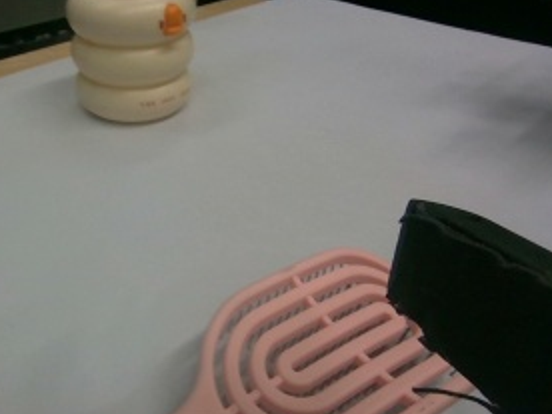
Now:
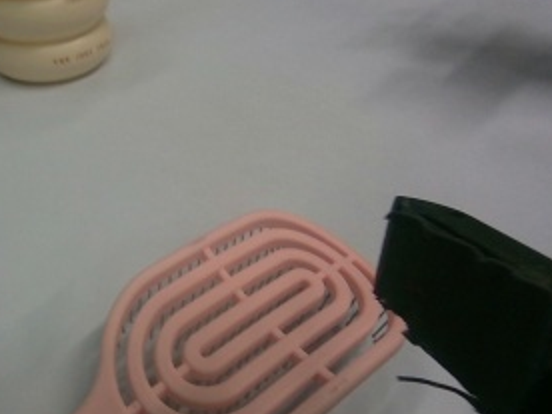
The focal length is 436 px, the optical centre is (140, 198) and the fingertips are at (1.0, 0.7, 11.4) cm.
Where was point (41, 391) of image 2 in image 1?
[136, 392]
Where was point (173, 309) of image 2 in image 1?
[266, 326]
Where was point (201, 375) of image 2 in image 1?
[293, 386]
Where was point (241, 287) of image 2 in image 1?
[327, 313]
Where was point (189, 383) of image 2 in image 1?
[282, 392]
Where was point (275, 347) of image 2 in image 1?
[361, 368]
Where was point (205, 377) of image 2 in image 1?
[297, 388]
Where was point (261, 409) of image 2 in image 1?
out of view
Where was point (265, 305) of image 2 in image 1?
[350, 331]
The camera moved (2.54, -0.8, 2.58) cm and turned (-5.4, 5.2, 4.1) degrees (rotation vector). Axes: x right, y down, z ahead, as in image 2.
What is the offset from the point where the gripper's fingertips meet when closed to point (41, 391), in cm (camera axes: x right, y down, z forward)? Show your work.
Same point in image 1: (136, 392)
Lens distortion: small
Corrected for the turn = (136, 392) rotated by (5.4, -5.2, -4.1) degrees = (109, 346)
Shift in x = 109 − 41 = 68 px
Pixels from centre = 109 − 140 = -31 px
Depth = (focal length × move right − pixels from centre × move ahead) ÷ shift = (436 × 2.54 − (-31) × 2.58) ÷ 68 = (1107.44 − (-79.98)) ÷ 68 = 1187.42 ÷ 68 = 17.5 cm
Right of the camera = (x − centre x) × depth ÷ focal length = (41 − 140) × 17.5 ÷ 436 = -4.0 cm
Down from the camera = (y − centre y) × depth ÷ focal length = (391 − 198) × 17.5 ÷ 436 = 7.7 cm
From the fingertips = (right, down, depth) − fingertips = (-4.0, 7.7, 17.5) − (1.0, 0.7, 11.4) = (-5.0, 7.0, 6.1) cm
Would closing now pinch that exact spot? no
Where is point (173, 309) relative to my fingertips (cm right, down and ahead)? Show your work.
Same point in image 1: (266, 326)
Lens distortion: small
Corrected for the turn = (266, 326) rotated by (5.4, -5.2, -4.1) degrees = (229, 273)
Shift in x = 229 − 173 = 56 px
Pixels from centre = 229 − 140 = 89 px
Depth = (focal length × move right − pixels from centre × move ahead) ÷ shift = (436 × 2.54 − 89 × 2.58) ÷ 56 = (1107.44 − 229.62) ÷ 56 = 877.82 ÷ 56 = 15.7 cm
Right of the camera = (x − centre x) × depth ÷ focal length = (173 − 140) × 15.7 ÷ 436 = 1.2 cm
Down from the camera = (y − centre y) × depth ÷ focal length = (309 − 198) × 15.7 ÷ 436 = 4.0 cm
From the fingertips = (right, down, depth) − fingertips = (1.2, 4.0, 15.7) − (1.0, 0.7, 11.4) = (0.2, 3.3, 4.3) cm
Would closing now pinch that exact spot? no
